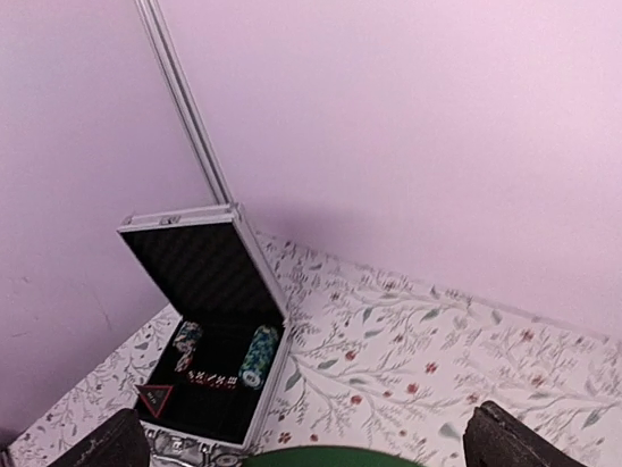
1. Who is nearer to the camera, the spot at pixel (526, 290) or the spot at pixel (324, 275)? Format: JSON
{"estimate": "spot at pixel (526, 290)"}
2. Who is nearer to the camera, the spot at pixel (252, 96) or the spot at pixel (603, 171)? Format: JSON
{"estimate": "spot at pixel (603, 171)"}
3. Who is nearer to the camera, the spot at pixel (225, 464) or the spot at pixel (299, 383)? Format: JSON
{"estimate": "spot at pixel (225, 464)"}
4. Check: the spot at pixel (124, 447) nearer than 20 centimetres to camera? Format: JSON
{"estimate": true}
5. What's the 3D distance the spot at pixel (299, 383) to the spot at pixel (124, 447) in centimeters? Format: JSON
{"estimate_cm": 46}
